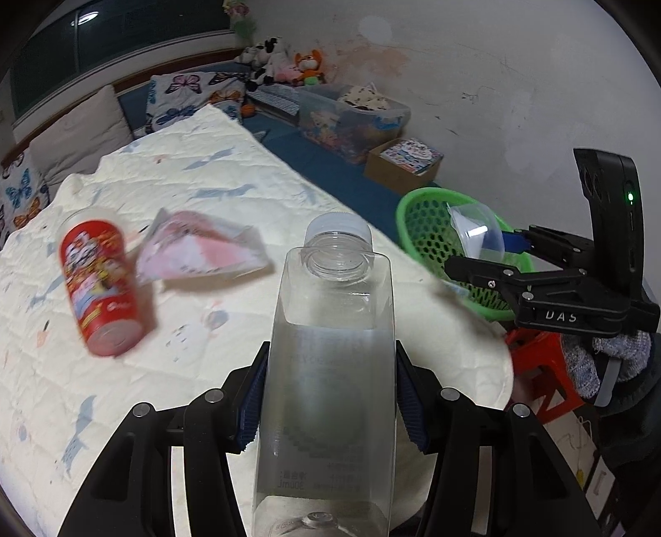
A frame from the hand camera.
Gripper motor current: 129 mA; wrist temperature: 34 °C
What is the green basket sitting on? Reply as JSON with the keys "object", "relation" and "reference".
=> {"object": "green basket", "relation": "on", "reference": "red stool"}
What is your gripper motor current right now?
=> My gripper motor current is 129 mA.
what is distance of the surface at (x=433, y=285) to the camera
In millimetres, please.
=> 246 mm
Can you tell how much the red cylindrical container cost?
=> No, I can't tell its price from the photo.
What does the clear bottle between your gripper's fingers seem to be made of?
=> Transparent plastic
